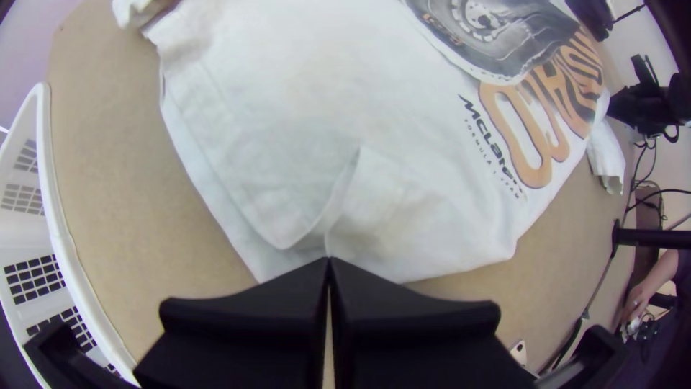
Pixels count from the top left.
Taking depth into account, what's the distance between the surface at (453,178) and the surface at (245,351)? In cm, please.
15.7

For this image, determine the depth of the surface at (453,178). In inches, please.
6.0

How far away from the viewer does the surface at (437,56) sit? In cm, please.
15.6

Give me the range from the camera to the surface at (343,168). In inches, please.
5.7

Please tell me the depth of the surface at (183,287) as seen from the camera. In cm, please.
13.3

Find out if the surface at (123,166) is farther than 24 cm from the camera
No.

